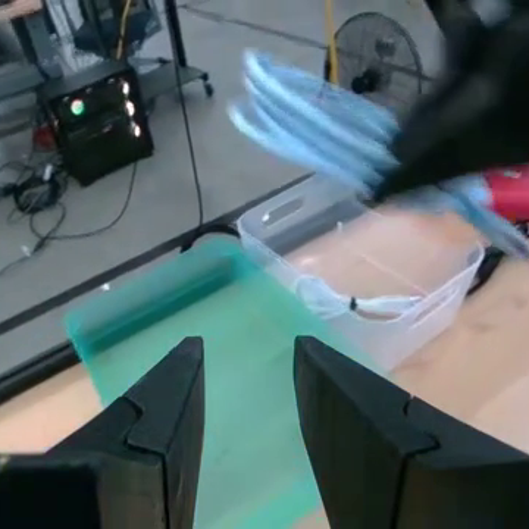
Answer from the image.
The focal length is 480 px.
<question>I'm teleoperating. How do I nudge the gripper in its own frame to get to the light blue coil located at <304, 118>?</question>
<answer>3.5 centimeters to the right, then 4.7 centimeters up, then 12.5 centimeters forward</answer>
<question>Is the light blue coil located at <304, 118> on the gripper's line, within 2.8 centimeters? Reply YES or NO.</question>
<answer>NO</answer>
